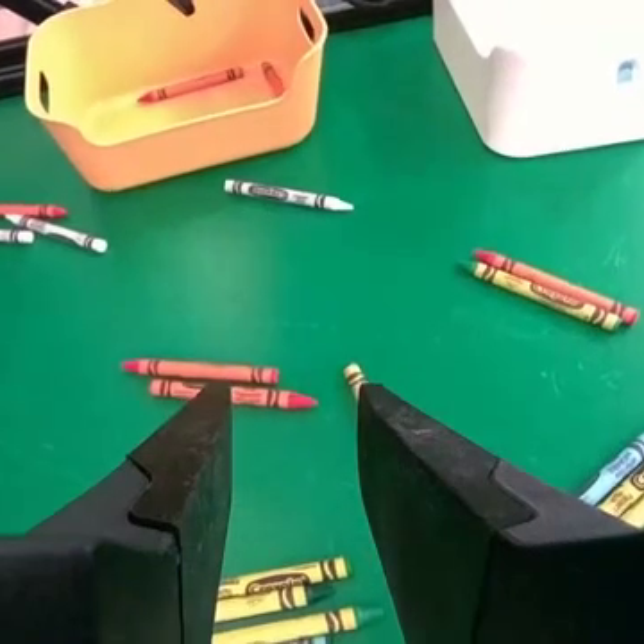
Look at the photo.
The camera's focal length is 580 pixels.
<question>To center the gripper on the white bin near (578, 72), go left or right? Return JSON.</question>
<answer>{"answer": "right"}</answer>
